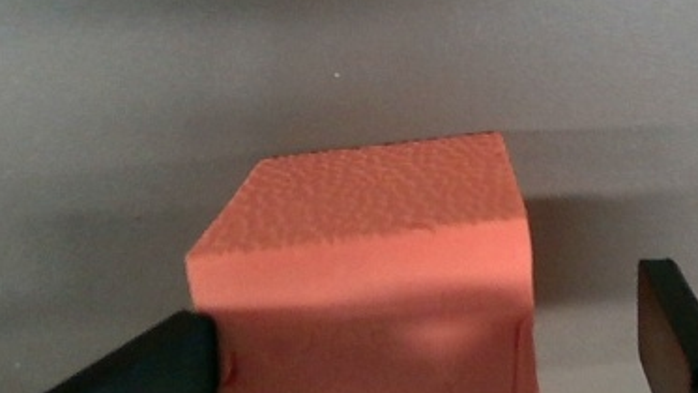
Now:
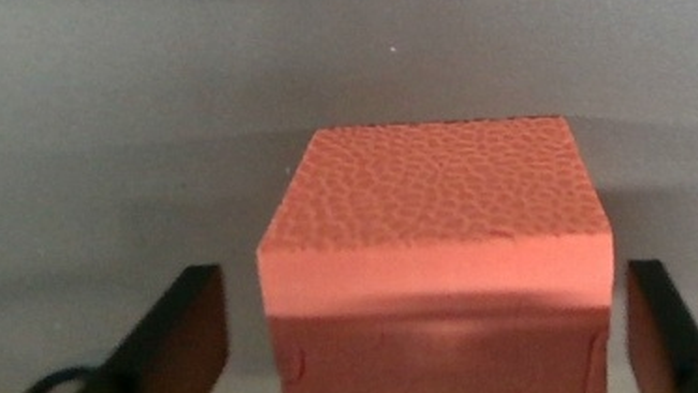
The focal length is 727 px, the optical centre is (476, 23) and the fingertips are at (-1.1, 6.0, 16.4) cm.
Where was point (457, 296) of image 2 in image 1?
[382, 290]
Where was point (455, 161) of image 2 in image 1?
[389, 173]
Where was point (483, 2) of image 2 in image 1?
[422, 26]
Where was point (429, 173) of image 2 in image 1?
[362, 184]
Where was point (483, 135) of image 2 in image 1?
[419, 151]
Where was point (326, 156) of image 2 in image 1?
[266, 178]
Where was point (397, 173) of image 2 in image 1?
[332, 186]
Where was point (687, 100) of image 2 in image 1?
[625, 111]
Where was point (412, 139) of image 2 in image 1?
[351, 159]
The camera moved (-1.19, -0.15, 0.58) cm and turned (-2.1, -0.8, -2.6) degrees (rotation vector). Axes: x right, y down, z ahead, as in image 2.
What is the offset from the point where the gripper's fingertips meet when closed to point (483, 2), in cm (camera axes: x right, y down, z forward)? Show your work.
Same point in image 1: (422, 26)
Lens distortion: small
Corrected for the turn = (422, 26) rotated by (2.1, 0.8, 2.6) degrees = (433, -3)
Shift in x = 433 - 483 = -50 px
Pixels from centre = 433 - 476 = -43 px
Depth = (focal length * move right - pixels from centre * move ahead) / shift = (727 * (-1.19) - (-43) * 0.58) / (-50) = (-865.13 - (-24.94)) / (-50) = -840.19 / (-50) = 16.8 cm
Right of the camera = (x - centre x) * depth / focal length = (483 - 476) * 16.8 / 727 = 0.2 cm
Down from the camera = (y - centre y) * depth / focal length = (2 - 23) * 16.8 / 727 = -0.5 cm
From the fingertips = (right, down, depth) - fingertips = (0.2, -0.5, 16.8) - (-1.1, 6.0, 16.4) = (1.3, -6.5, 0.4) cm
Between the fingers? no
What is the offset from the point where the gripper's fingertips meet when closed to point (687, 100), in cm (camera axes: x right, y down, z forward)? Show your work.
Same point in image 1: (625, 111)
Lens distortion: small
Corrected for the turn = (625, 111) rotated by (2.1, 0.8, 2.6) degrees = (631, 91)
Shift in x = 631 - 687 = -56 px
Pixels from centre = 631 - 476 = 155 px
Depth = (focal length * move right - pixels from centre * move ahead) / shift = (727 * (-1.19) - 155 * 0.58) / (-56) = (-865.13 - 89.9) / (-56) = -955.03 / (-56) = 17.1 cm
Right of the camera = (x - centre x) * depth / focal length = (687 - 476) * 17.1 / 727 = 5.0 cm
Down from the camera = (y - centre y) * depth / focal length = (100 - 23) * 17.1 / 727 = 1.8 cm
From the fingertips = (right, down, depth) - fingertips = (5.0, 1.8, 17.1) - (-1.1, 6.0, 16.4) = (6.1, -4.2, 0.7) cm
Between the fingers? no
